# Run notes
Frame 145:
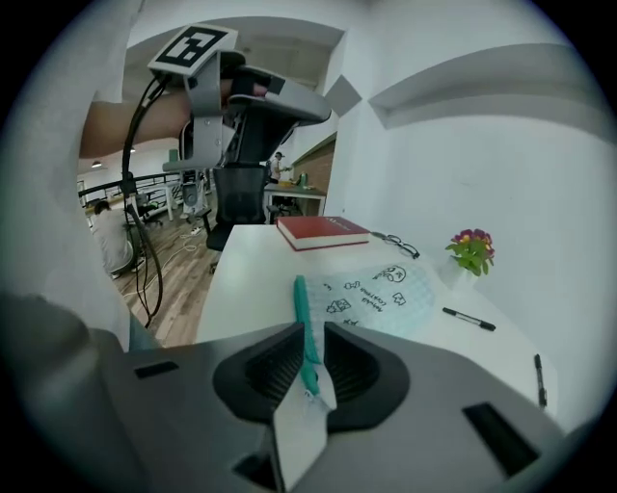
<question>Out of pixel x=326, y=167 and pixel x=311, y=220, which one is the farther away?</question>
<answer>pixel x=326, y=167</answer>
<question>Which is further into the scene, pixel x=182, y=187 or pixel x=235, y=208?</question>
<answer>pixel x=182, y=187</answer>
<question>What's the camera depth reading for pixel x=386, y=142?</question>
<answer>74.3 cm</answer>
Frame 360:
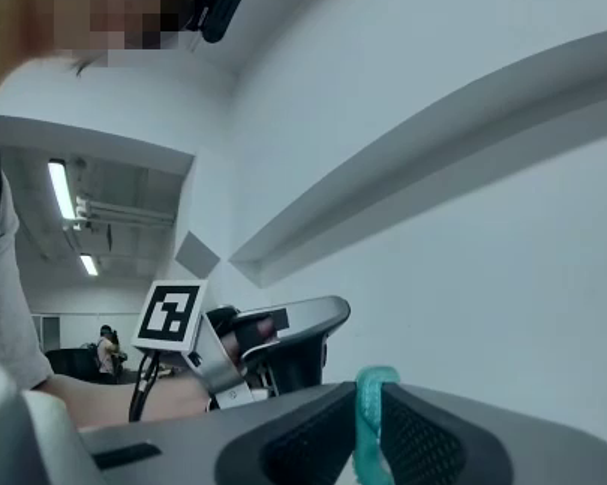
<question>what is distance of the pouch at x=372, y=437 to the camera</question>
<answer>8.4 cm</answer>
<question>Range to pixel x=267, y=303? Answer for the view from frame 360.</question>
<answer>110.1 cm</answer>
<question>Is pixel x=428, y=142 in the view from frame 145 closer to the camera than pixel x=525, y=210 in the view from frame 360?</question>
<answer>no</answer>
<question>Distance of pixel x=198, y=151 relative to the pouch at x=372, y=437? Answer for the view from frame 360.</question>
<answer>151.3 cm</answer>
